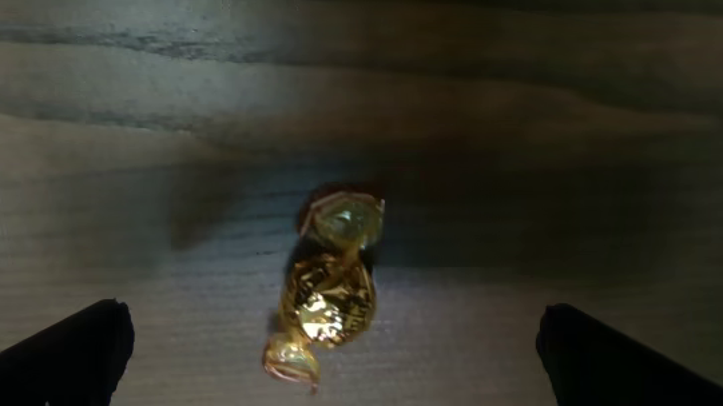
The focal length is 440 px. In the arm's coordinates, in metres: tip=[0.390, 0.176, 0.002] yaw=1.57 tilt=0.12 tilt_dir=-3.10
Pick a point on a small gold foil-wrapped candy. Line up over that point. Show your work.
Small gold foil-wrapped candy: pixel (330, 293)
Spot straight below the gripper: (341, 298)
Gap right in the image ~ -0.002 m
Gap up in the image ~ 0.001 m
Image right, in the arm's axes = (cos(yaw), sin(yaw)) = (cos(1.57), sin(1.57)) = (0.001, 1.000)
Image up, in the arm's axes = (-sin(yaw), cos(yaw)) = (-1.000, 0.001)
Move = gap right * image right + gap up * image up = -0.002 * (0.001, 1.000) + 0.001 * (-1.000, 0.001) = (-0.001, -0.002) m
New position = tip + move = (0.390, 0.176) + (-0.001, -0.002) = (0.389, 0.174) m
Distance to move = sqrt((-0.001)**2 + (-0.002)**2) = 0.002 m
Lined up to begin with (within 0.02 m)? 0.002 < 0.02, so yes
